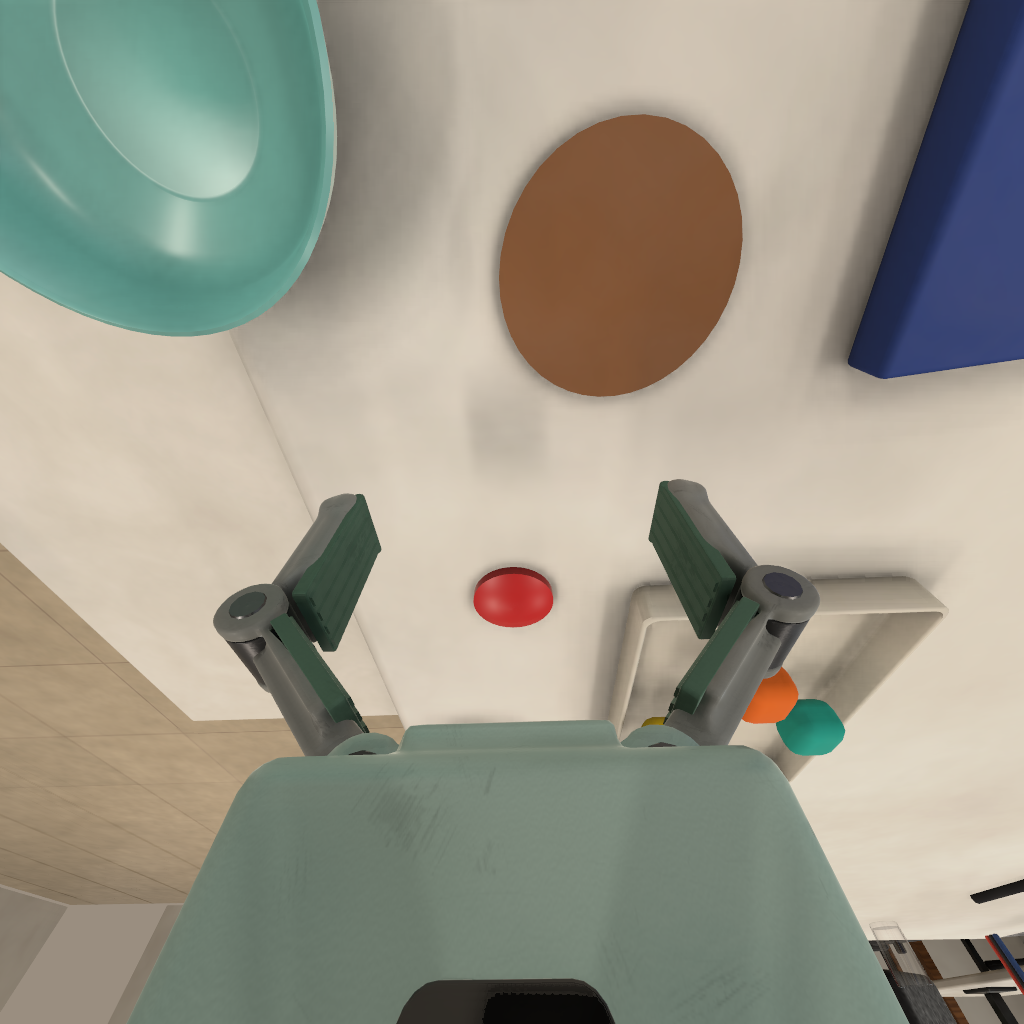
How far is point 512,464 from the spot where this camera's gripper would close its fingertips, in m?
0.07

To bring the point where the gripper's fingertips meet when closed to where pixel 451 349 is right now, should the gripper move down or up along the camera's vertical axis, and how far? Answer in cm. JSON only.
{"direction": "up", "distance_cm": 7.1}

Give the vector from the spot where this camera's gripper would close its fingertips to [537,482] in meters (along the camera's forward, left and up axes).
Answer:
(0.072, -0.013, 0.017)

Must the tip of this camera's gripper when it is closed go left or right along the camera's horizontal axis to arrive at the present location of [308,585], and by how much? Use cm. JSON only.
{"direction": "left", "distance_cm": 5.0}

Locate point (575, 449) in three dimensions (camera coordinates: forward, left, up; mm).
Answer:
(197, -32, 31)

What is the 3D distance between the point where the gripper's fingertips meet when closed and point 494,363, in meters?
0.08

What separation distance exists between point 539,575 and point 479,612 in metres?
0.05

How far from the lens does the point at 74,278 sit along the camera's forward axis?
0.397ft

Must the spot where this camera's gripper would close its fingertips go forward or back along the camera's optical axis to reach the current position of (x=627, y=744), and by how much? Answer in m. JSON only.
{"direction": "back", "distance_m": 0.073}

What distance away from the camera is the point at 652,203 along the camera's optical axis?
136mm

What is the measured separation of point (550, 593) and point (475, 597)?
48 mm

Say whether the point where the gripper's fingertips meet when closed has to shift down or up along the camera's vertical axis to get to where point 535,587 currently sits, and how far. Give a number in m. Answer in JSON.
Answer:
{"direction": "down", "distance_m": 0.046}

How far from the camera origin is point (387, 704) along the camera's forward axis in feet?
5.54

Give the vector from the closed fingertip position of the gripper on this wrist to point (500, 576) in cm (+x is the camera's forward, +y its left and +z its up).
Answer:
(10.5, 0.7, -3.8)

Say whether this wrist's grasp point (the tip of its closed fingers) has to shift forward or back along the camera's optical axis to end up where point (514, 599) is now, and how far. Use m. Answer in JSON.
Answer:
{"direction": "forward", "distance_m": 0.110}

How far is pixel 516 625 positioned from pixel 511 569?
0.153 feet

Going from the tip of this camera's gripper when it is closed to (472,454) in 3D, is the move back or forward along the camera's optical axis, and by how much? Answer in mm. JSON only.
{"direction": "forward", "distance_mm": 62}

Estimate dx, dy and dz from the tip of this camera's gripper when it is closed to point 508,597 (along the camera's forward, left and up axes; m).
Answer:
(0.109, 0.002, -0.052)

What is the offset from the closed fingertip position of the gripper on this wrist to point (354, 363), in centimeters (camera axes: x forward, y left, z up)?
(3.5, 6.9, 6.6)

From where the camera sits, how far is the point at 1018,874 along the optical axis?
27.59 inches
